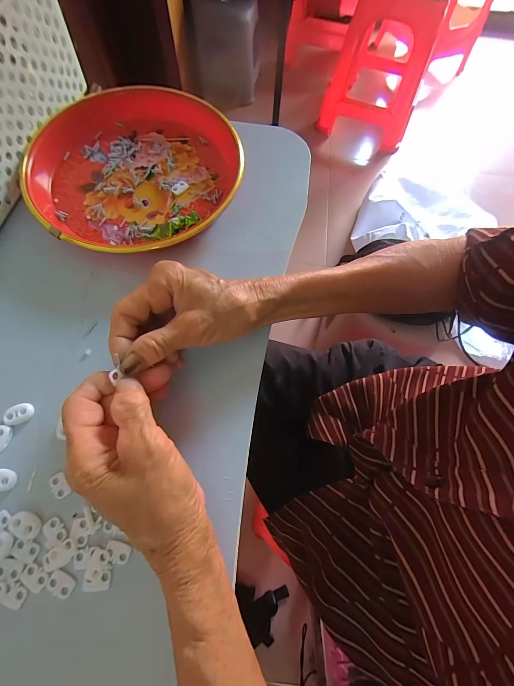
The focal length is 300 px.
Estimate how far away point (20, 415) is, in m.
0.241
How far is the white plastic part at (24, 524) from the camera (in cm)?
21.6
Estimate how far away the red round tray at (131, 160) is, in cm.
31.9
